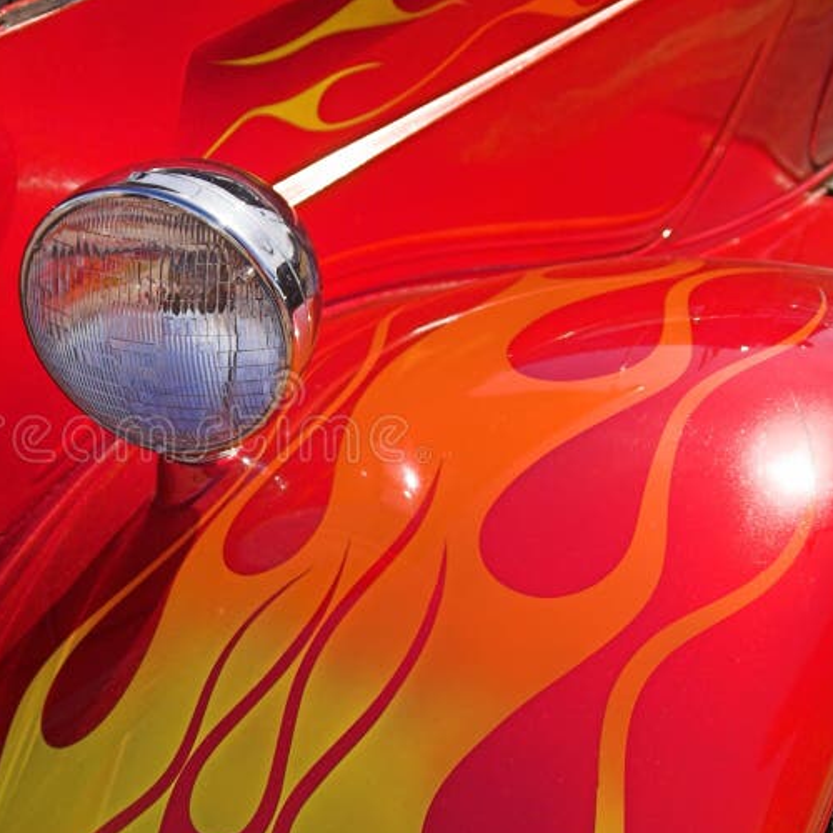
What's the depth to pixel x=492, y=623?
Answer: 4.0 feet
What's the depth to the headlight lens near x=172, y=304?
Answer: 3.8 feet
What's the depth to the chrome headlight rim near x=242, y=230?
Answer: 3.8 feet
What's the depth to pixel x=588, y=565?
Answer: 4.1 feet
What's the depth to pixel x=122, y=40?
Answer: 4.6 feet
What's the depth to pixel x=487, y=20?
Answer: 5.5 feet
